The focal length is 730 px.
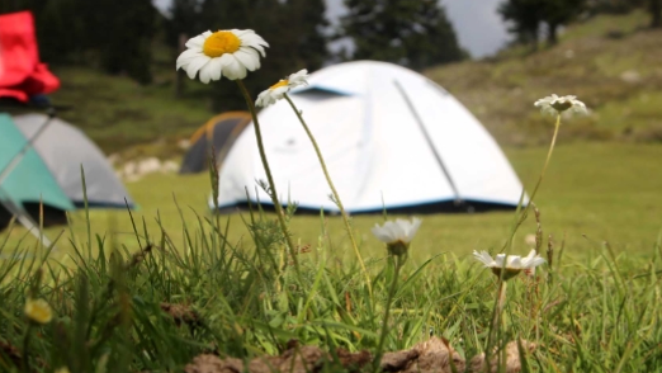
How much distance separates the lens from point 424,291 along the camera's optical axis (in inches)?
53.9

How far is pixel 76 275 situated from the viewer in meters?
1.20

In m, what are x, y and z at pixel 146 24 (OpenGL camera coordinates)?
(-12.25, 10.73, -47.57)

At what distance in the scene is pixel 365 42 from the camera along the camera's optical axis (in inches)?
1571

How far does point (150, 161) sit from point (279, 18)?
26.4 metres

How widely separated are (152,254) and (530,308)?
2.17 feet

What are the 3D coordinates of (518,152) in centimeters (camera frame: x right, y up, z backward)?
(365, 66, -1447)

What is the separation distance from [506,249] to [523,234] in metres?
2.97

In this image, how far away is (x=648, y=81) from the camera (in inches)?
915

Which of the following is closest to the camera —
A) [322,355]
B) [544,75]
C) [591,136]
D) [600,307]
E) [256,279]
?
[322,355]

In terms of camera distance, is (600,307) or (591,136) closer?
(600,307)

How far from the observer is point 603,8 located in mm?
45814

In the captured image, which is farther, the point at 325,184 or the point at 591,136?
the point at 591,136

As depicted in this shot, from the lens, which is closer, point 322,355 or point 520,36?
point 322,355

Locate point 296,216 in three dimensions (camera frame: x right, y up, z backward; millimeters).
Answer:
(-309, -260, -6432)

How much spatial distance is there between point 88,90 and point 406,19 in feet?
62.2

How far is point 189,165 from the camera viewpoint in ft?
47.6

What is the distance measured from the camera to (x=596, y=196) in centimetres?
820

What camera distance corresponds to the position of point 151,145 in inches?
755

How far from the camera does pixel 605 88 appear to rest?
22.6m

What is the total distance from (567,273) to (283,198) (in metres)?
5.30

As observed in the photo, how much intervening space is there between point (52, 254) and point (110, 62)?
46.1 meters

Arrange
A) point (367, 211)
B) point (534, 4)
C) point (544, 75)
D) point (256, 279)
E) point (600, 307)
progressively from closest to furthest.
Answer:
1. point (256, 279)
2. point (600, 307)
3. point (367, 211)
4. point (544, 75)
5. point (534, 4)
